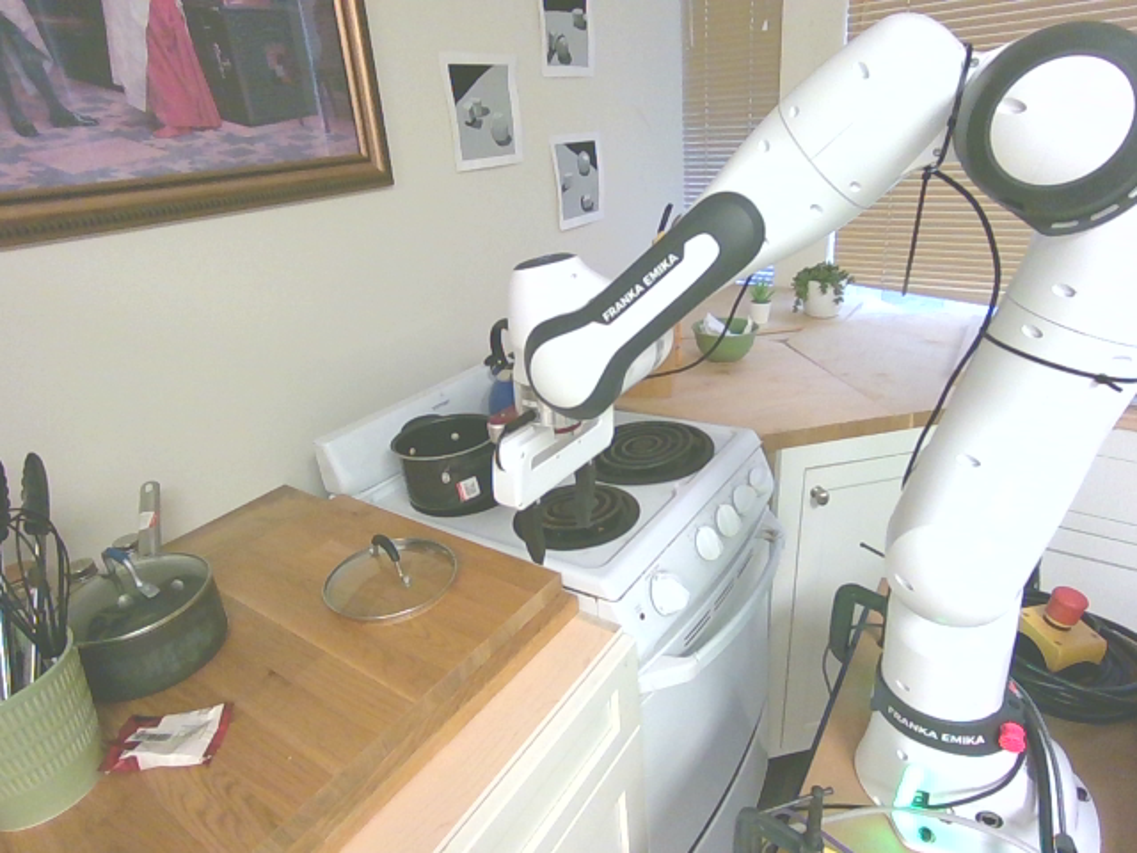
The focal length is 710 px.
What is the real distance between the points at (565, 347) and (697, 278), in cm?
13.0
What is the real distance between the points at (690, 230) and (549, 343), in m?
0.16
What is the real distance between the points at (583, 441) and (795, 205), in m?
0.39
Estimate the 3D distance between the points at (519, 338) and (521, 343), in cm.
0.6
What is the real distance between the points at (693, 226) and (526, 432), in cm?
30.6
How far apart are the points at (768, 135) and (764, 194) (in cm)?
4.8
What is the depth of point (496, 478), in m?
0.77
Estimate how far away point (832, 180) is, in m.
0.55
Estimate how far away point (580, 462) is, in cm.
85.1
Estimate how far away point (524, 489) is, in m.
0.77
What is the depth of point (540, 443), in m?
0.78
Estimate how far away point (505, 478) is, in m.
0.76
